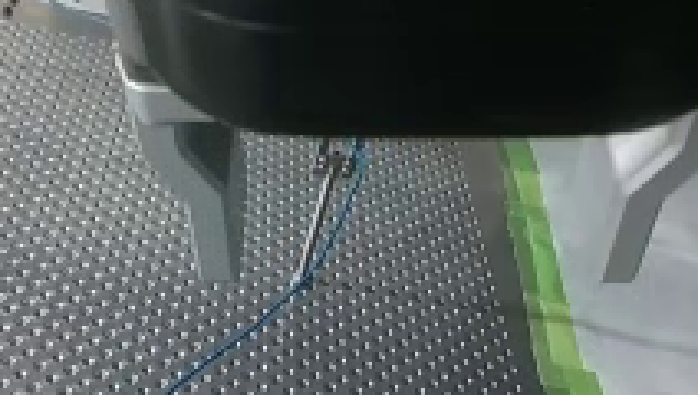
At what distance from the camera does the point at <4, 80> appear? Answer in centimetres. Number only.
93.6

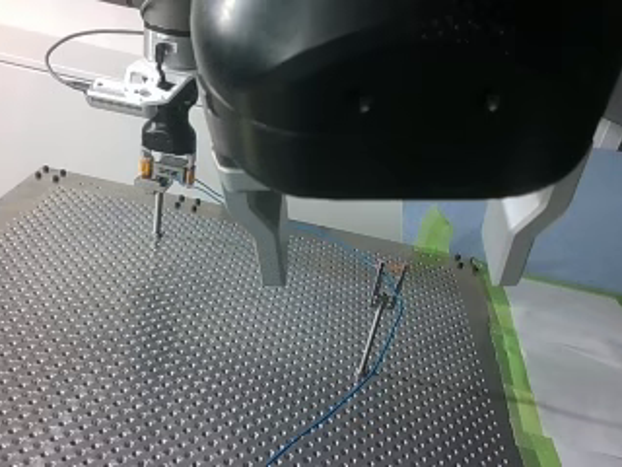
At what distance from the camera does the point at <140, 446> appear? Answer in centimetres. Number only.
59.8

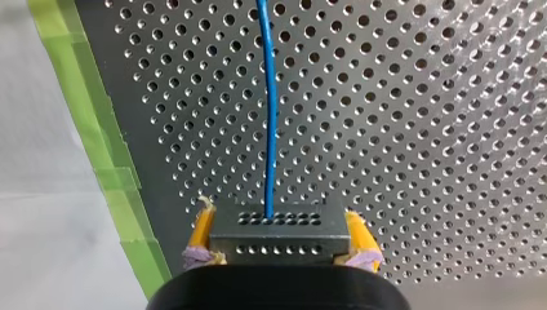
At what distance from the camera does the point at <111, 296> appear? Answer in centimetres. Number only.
48.2

